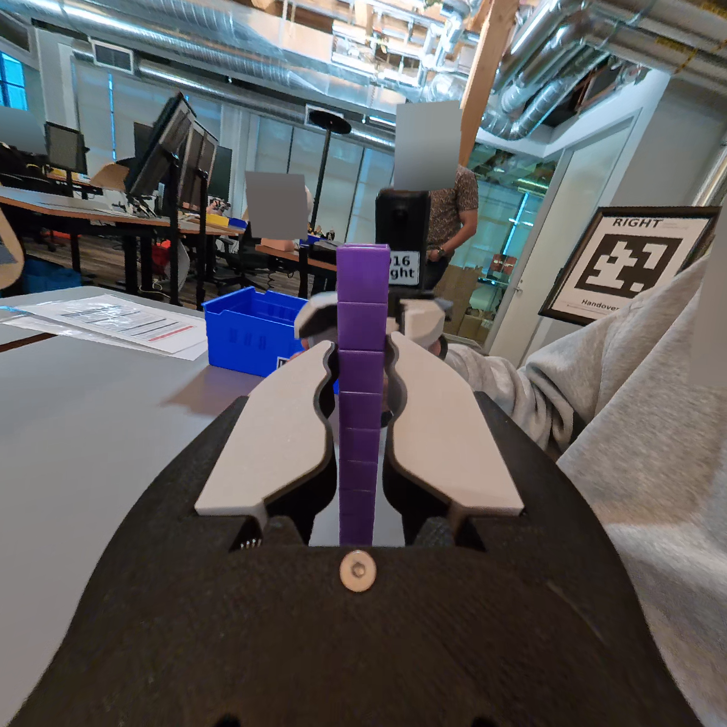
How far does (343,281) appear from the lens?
4.56 inches

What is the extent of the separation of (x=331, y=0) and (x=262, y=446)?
5.57m

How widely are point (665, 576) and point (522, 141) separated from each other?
476.9 centimetres

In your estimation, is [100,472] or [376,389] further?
[100,472]

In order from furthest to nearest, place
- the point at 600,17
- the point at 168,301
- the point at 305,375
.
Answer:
the point at 168,301 → the point at 600,17 → the point at 305,375

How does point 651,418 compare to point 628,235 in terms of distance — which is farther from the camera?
point 628,235

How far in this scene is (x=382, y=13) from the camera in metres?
3.49

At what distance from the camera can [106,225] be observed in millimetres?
2125

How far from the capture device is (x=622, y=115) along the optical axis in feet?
8.27

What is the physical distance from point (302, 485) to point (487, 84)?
10.860 feet

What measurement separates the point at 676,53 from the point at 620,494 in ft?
10.18

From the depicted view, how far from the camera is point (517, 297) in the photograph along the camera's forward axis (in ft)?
12.11

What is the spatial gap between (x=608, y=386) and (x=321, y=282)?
66.67 inches

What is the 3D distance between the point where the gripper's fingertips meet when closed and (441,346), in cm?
11.7

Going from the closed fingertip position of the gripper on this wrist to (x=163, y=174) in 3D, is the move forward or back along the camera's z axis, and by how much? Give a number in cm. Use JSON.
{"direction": "forward", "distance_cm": 88.9}

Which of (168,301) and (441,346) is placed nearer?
(441,346)

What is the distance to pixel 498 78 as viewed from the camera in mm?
2512

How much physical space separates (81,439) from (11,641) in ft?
0.59

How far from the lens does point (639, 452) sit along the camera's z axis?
10.11 inches

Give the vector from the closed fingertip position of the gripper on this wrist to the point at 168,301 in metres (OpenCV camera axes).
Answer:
(-1.887, -0.593, 2.807)

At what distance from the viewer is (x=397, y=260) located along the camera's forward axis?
27.3 centimetres

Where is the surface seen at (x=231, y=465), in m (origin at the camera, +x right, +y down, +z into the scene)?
(-0.031, 0.024, 0.072)

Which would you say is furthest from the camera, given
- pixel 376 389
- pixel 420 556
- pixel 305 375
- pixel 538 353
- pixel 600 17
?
pixel 600 17

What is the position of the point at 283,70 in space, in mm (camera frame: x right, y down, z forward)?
(-1092, -4020, 4181)

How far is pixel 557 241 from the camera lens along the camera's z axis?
3.19 m

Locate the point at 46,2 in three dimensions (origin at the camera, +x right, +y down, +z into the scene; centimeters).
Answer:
(-408.7, -464.3, 392.6)

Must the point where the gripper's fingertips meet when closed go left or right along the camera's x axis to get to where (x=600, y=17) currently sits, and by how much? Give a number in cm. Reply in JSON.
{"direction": "right", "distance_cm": 141.6}
